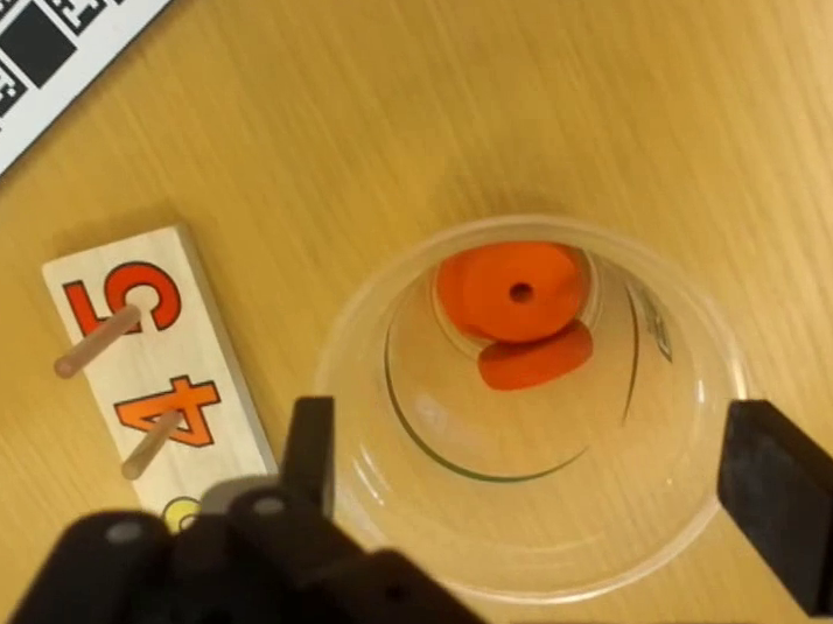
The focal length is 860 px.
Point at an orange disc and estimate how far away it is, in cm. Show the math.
Pixel: (517, 365)
Endpoints: (481, 374), (591, 344)
Size in pixels = √((591 - 481)² + (374 - 344)²) = 114 px
Real size ≈ 3.8 cm
Distance from the camera = focal length × real size / size in pixels = 860 × 3.8 / 114 = 28.7 cm
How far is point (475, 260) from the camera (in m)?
0.266
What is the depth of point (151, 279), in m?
0.296
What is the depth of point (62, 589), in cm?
10.0
